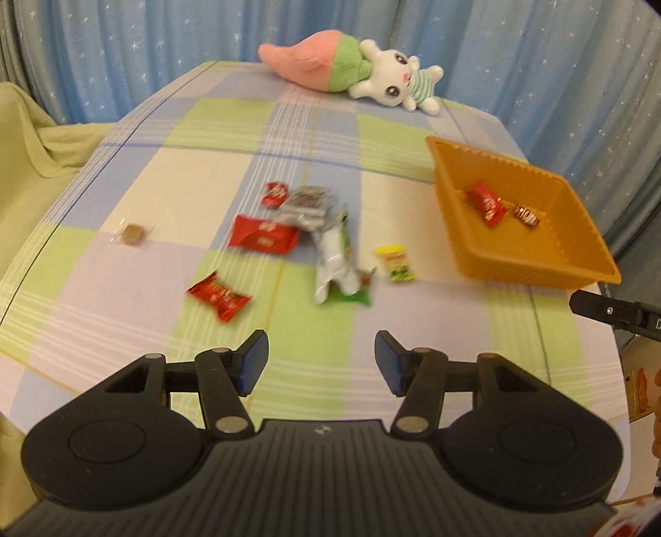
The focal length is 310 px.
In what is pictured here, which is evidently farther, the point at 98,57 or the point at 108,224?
the point at 98,57

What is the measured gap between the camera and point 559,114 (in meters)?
0.67

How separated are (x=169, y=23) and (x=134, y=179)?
660 millimetres

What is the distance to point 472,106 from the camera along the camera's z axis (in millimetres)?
710

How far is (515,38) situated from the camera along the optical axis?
1.685 feet

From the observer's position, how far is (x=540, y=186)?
39.6 centimetres

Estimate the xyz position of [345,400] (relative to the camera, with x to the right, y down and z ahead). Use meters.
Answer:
(0.017, 0.108, 0.224)

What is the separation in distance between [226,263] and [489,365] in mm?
254

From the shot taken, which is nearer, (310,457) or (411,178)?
(310,457)

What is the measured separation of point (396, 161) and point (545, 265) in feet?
0.86

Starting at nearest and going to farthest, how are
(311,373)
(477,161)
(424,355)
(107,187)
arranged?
(424,355) → (311,373) → (107,187) → (477,161)

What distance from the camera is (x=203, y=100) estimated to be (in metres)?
0.50

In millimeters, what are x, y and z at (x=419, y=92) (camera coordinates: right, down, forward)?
(197, -348, 545)

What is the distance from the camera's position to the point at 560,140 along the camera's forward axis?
708mm

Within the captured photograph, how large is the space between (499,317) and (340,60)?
0.50 meters

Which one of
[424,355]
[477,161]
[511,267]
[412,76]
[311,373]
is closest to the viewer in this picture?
[424,355]

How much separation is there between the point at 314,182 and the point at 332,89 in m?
0.29

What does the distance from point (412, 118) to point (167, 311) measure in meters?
0.54

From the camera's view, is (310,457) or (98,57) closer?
(310,457)

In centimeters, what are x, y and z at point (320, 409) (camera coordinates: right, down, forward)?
(-0.2, 11.3, 21.7)

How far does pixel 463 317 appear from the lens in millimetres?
284

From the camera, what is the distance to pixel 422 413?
6.4 cm

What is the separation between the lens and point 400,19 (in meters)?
0.57
